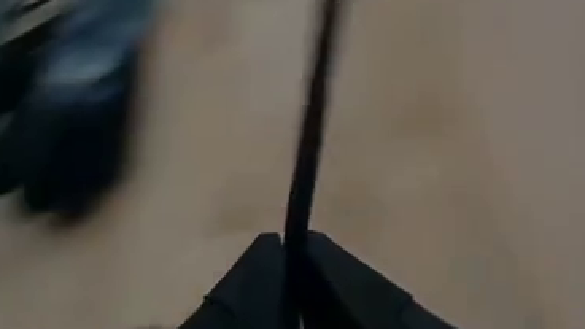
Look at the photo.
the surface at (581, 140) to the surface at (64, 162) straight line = 31.1 cm.
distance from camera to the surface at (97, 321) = 29.4 cm.
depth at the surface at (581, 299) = 26.8 cm.
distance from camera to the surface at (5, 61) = 35.3 cm.
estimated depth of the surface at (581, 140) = 31.2 cm.
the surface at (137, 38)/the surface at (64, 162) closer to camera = The surface at (64, 162).
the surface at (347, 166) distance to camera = 32.4 cm.
